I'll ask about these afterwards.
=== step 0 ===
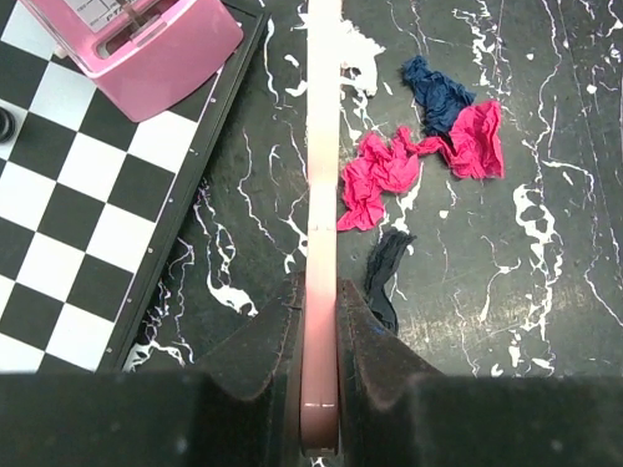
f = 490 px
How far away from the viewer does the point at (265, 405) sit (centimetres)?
Approximately 5.9 centimetres

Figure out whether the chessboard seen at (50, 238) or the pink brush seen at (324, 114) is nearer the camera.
The pink brush

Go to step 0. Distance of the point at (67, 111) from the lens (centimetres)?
Approximately 32.2 centimetres

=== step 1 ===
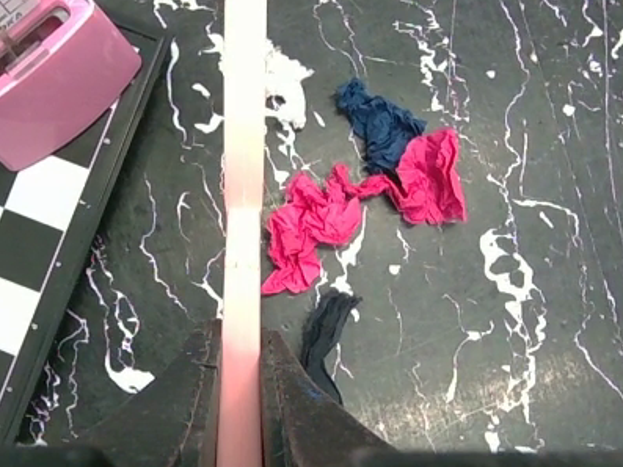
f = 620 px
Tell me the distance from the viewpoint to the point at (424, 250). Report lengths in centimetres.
Approximately 35.5 centimetres

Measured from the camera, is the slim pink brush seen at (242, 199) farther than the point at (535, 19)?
Nope

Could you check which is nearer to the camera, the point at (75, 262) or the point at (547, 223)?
The point at (75, 262)

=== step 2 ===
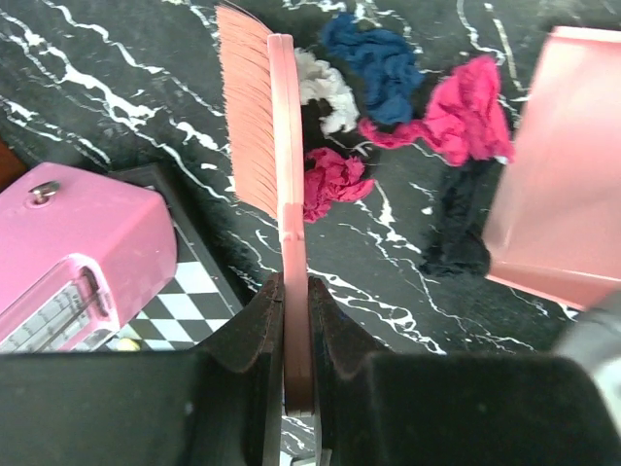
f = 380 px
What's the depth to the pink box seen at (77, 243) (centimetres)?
Approximately 22.5 centimetres

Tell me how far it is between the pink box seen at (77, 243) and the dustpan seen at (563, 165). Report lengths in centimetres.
Approximately 27.8 centimetres

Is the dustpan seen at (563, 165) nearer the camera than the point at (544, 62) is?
Nope

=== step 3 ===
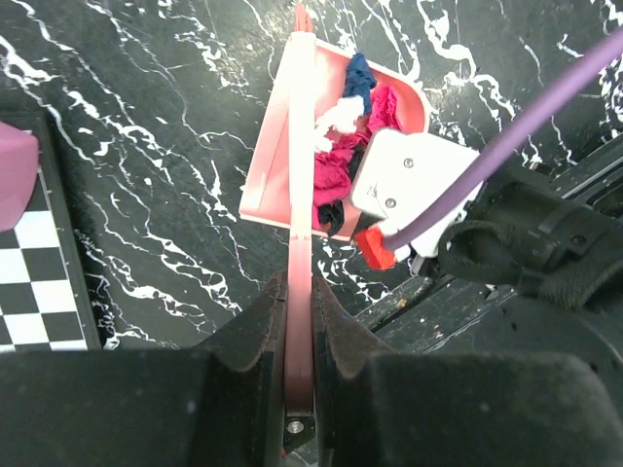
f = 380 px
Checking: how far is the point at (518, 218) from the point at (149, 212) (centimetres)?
Approximately 31.9 centimetres

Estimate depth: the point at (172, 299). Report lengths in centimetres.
Approximately 41.3 centimetres

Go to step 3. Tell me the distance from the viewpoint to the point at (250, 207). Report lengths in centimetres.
Approximately 31.8 centimetres

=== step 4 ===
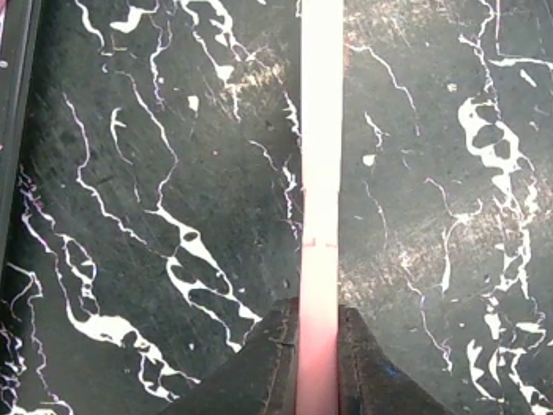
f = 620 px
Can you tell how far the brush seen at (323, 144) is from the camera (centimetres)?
Approximately 13.9 centimetres

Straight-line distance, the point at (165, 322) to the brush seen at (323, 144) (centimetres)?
Approximately 20.5 centimetres

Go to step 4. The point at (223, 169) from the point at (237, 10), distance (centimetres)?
Approximately 7.7 centimetres

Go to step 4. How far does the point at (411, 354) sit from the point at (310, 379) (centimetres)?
Approximately 22.0 centimetres

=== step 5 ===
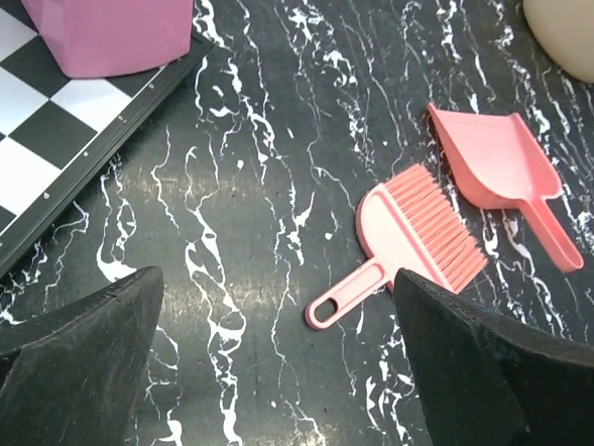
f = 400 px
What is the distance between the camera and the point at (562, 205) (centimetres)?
Approximately 48.4 centimetres

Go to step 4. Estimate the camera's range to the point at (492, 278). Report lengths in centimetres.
Approximately 31.8 centimetres

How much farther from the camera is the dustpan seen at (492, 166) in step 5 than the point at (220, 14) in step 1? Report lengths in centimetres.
8.3 centimetres

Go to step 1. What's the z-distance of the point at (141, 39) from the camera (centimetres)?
Approximately 33.3 centimetres

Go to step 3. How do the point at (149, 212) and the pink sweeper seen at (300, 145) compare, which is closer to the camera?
The pink sweeper seen at (300, 145)

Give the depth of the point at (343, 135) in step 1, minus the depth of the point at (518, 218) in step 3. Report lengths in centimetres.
15.5 centimetres

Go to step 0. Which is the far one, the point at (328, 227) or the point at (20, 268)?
The point at (20, 268)

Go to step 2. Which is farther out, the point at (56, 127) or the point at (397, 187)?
The point at (56, 127)

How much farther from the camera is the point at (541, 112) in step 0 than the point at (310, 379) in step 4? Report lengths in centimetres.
21.7 centimetres

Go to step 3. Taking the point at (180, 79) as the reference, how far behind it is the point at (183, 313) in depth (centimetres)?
Approximately 8.5 centimetres

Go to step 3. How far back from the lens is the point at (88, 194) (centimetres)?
Approximately 36.4 centimetres

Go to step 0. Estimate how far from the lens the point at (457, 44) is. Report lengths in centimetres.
Approximately 33.5 centimetres

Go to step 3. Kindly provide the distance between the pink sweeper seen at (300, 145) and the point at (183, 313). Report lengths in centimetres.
Approximately 33.0 centimetres

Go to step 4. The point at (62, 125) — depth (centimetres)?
Approximately 31.0 centimetres

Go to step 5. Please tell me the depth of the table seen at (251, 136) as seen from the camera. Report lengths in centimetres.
Approximately 32.4 centimetres

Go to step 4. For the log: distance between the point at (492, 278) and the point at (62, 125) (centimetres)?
Approximately 23.0 centimetres

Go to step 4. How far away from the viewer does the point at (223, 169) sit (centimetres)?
Approximately 31.2 centimetres

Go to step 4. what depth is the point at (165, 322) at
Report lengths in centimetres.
Approximately 31.9 centimetres

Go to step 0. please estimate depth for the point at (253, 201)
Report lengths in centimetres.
Approximately 34.1 centimetres

